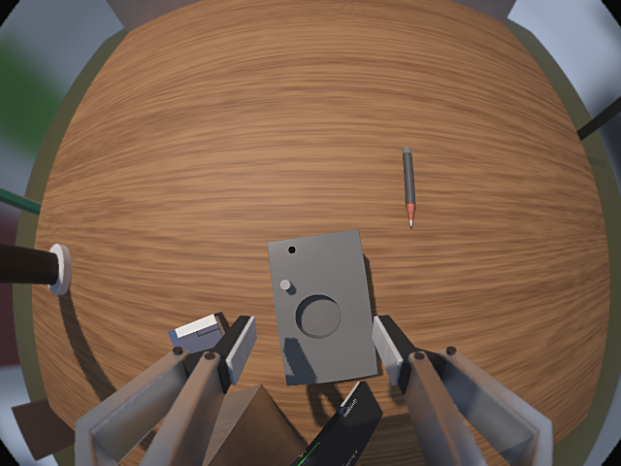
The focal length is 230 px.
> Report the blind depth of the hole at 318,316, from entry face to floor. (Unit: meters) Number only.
0.01
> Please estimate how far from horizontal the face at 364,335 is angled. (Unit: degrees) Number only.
0
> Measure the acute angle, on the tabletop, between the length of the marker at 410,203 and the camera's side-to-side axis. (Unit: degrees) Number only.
85
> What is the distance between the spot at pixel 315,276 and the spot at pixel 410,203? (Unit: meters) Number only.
0.13
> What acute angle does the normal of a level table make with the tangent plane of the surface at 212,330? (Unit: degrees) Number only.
90
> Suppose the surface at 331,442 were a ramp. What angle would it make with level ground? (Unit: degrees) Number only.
56
